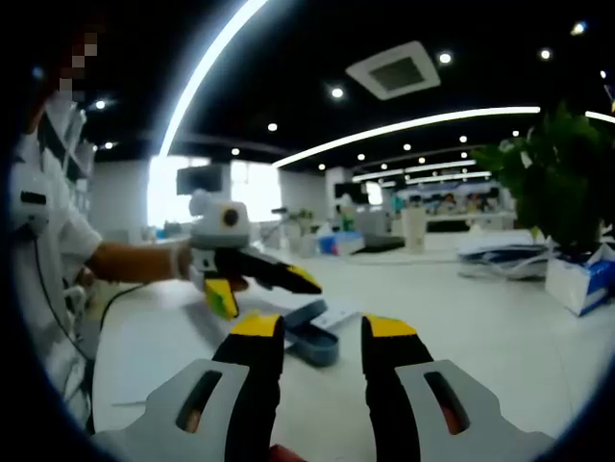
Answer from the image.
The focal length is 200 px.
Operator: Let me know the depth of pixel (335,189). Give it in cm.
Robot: around 445.2 cm
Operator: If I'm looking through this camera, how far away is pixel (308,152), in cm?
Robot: around 493.6 cm
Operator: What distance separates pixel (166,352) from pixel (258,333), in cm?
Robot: around 16.3 cm
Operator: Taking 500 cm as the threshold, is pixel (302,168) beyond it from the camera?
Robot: yes
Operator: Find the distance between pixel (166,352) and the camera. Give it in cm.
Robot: around 13.4 cm
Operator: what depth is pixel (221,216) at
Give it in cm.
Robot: around 23.3 cm
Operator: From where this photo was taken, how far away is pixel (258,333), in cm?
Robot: around 8.1 cm
